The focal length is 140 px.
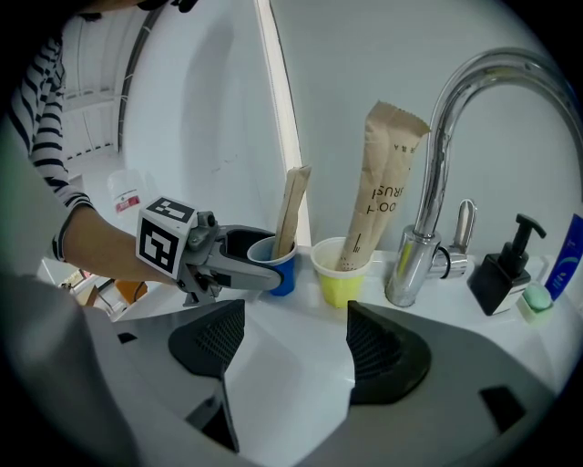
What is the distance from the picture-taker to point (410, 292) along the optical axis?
14.4 centimetres

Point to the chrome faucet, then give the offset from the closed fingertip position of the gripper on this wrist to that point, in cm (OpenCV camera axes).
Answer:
(417, 262), offset (15.4, -1.8, 2.0)

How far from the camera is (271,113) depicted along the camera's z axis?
26.4 centimetres

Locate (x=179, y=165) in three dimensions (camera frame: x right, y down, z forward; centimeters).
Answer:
(-40.6, -24.2, 38.7)

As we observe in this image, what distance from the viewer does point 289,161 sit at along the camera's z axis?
340mm

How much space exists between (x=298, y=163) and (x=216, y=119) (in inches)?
9.35

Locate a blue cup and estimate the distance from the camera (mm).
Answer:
(279, 266), 169 mm

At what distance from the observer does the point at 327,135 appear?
0.30 metres

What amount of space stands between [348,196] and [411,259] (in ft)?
0.81

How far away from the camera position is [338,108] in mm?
258

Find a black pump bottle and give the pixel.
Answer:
(501, 274)

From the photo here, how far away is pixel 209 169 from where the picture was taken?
0.32 meters

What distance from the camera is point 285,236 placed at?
195mm

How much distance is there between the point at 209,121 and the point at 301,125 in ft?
0.78

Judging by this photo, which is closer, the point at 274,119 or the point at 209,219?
the point at 209,219

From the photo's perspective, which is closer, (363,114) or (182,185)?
(363,114)

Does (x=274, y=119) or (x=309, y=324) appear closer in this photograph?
(x=309, y=324)

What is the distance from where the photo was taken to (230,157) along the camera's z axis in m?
0.27

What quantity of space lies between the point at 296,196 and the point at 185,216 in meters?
0.15

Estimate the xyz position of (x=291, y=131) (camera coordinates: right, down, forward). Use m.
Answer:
(-0.001, -0.268, 0.319)

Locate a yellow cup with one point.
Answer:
(342, 271)
